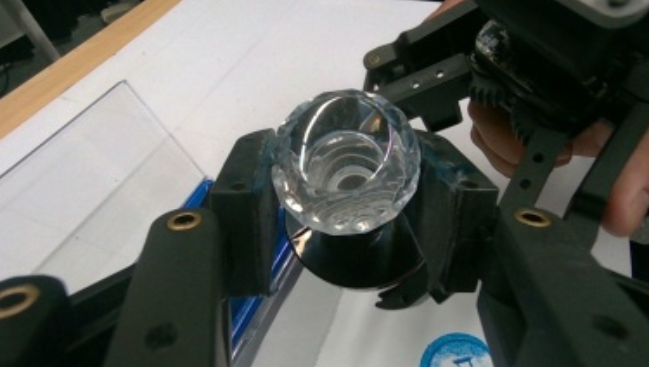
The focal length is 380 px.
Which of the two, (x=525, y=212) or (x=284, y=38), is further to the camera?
(x=284, y=38)

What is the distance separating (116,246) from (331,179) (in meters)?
0.22

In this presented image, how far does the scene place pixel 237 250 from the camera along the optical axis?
0.08 m

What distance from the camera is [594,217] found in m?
0.12

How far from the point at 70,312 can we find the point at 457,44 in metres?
0.16

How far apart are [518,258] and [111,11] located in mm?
2339

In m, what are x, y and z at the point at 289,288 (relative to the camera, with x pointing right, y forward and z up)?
(-0.021, 0.228, -0.064)

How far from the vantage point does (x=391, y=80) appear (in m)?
0.17

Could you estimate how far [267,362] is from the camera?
202mm

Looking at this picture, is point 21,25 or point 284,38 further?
point 21,25

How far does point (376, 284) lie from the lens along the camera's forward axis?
0.382 feet

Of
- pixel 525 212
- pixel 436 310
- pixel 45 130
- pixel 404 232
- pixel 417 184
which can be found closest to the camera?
pixel 525 212

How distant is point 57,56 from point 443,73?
1.80 metres

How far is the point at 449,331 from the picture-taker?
20.5 centimetres

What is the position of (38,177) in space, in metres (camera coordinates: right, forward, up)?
(-0.146, 0.189, 0.003)

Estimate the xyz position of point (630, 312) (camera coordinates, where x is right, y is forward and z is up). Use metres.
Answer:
(0.044, 0.054, -0.019)

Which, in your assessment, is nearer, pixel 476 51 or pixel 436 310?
pixel 476 51

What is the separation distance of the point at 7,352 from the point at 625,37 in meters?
0.15

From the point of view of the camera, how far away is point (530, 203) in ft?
0.42

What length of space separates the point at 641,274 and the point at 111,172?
395 millimetres

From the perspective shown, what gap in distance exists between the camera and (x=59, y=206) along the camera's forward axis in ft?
0.66

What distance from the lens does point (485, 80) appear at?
5.86 inches

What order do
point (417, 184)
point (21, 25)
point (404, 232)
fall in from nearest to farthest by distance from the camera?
point (417, 184) → point (404, 232) → point (21, 25)
